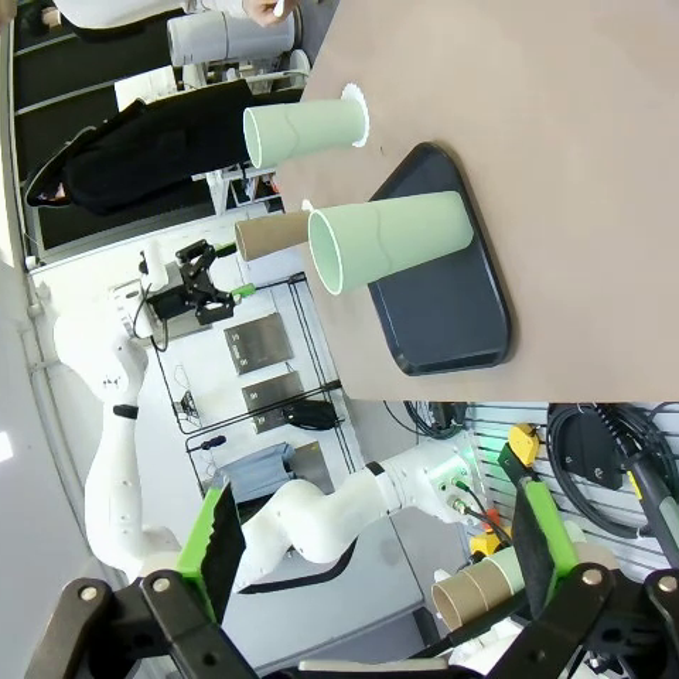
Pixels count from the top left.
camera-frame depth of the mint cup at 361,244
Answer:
47.0cm.
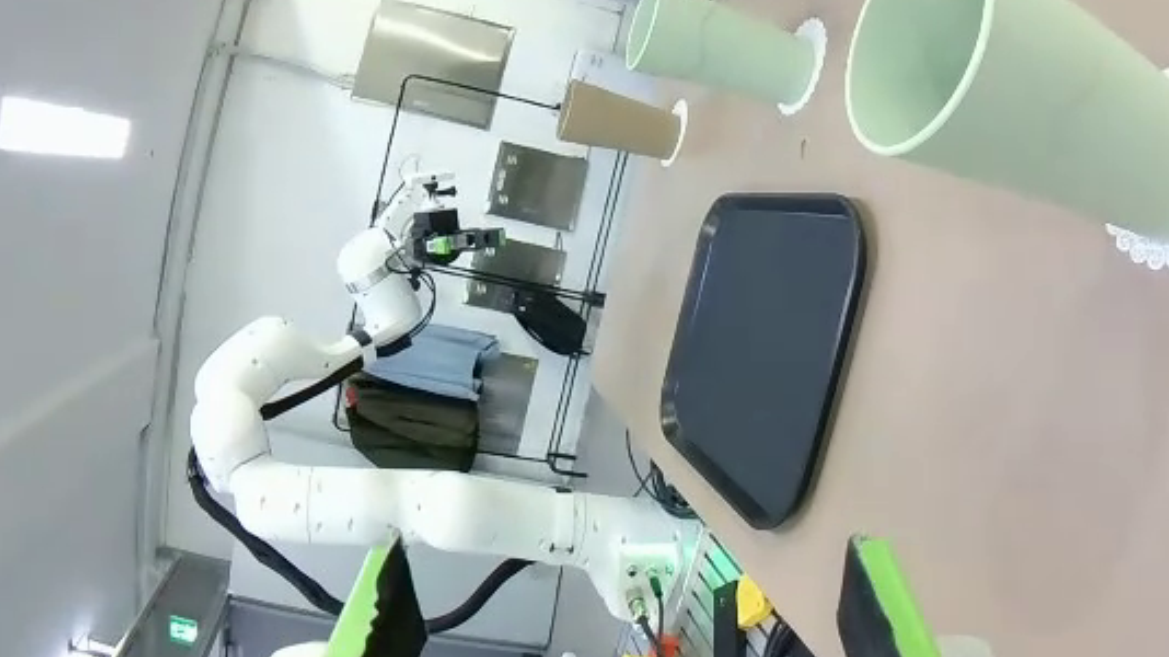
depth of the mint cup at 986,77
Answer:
21.5cm.
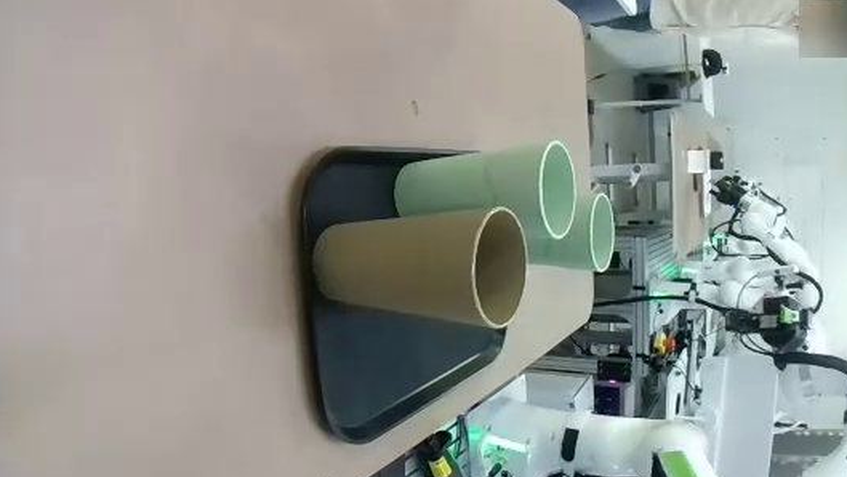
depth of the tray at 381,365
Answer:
53.8cm.
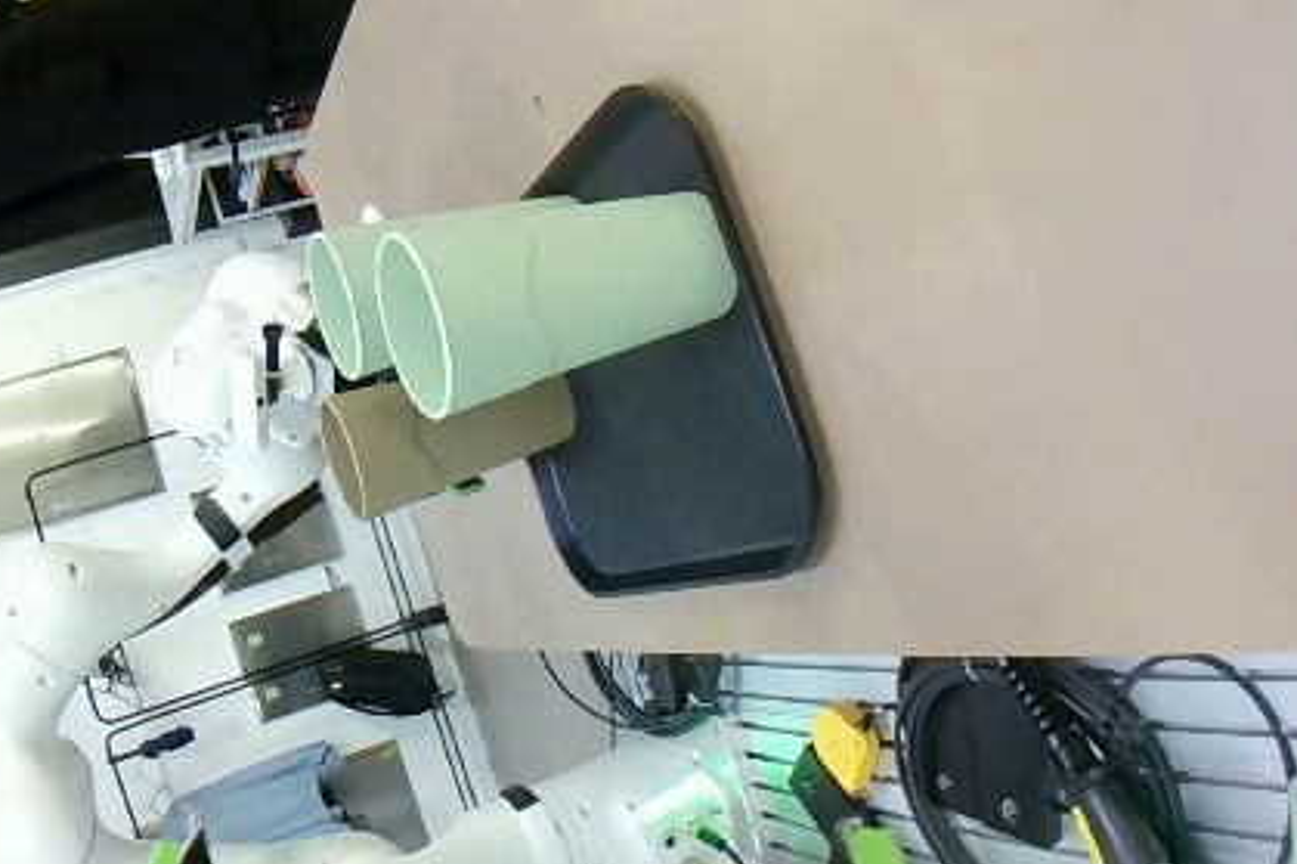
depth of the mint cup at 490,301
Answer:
46.9cm.
